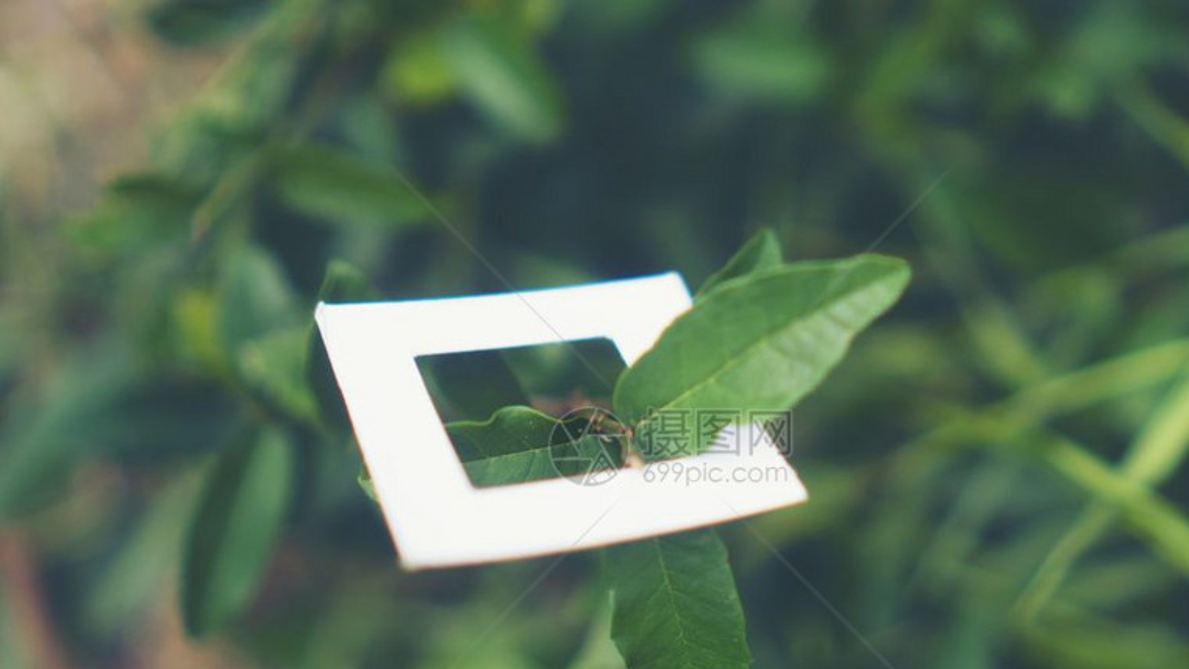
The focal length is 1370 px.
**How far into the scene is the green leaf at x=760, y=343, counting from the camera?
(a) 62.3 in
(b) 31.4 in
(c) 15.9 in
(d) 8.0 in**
d

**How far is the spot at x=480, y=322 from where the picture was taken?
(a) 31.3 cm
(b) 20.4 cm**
b

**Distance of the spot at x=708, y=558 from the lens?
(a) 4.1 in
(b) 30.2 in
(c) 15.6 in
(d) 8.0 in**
d

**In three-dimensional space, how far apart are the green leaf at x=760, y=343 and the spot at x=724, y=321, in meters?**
0.007 m

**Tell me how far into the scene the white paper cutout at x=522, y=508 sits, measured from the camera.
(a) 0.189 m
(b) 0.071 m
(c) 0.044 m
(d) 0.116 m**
a

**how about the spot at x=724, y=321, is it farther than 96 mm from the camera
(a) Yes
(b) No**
a

